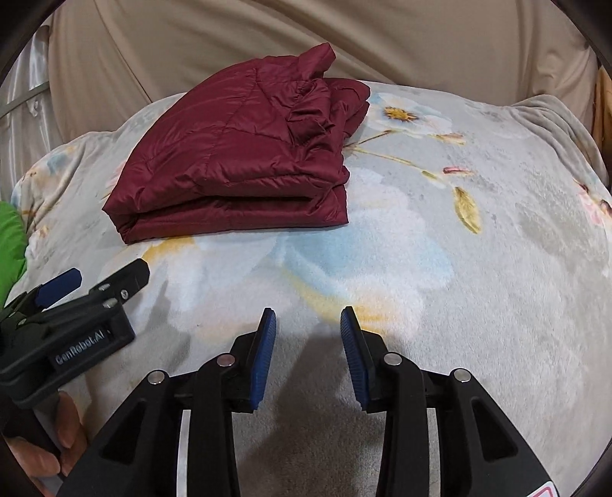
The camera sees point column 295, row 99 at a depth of 8.1 inches.
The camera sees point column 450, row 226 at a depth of 6.8 inches.
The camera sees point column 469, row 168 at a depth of 8.5 inches.
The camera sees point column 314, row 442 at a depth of 3.8 inches.
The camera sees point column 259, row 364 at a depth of 3.3 inches.
